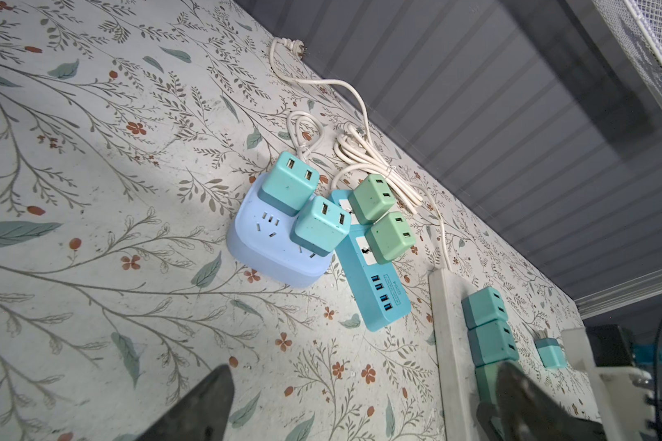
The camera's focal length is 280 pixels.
Query: Would a person facing the camera see the teal cube plug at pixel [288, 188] to the left of the pale blue socket block at pixel [482, 305]?
Result: No.
Query: If this photo were printed on thin paper and held up to a light, would the pale blue socket block at pixel [482, 305] look to the left or right of the teal cube plug when seen from the front?
Result: Right.
Query: Scanning the photo from top to bottom, which of the teal cube plug or the blue power strip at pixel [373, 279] would you reach last?
Result: The blue power strip.
